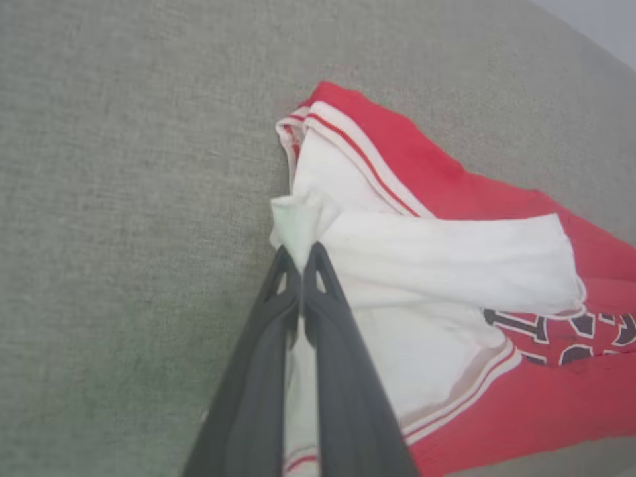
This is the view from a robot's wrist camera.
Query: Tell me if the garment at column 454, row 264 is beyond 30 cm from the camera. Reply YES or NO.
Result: NO
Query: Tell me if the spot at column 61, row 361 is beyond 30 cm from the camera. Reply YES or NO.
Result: NO
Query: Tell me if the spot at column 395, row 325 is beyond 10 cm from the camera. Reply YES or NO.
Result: YES
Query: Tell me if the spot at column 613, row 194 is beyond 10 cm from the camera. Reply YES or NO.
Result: YES
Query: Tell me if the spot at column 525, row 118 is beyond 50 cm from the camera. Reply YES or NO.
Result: NO
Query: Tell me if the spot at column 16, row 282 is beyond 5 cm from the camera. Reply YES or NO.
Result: YES
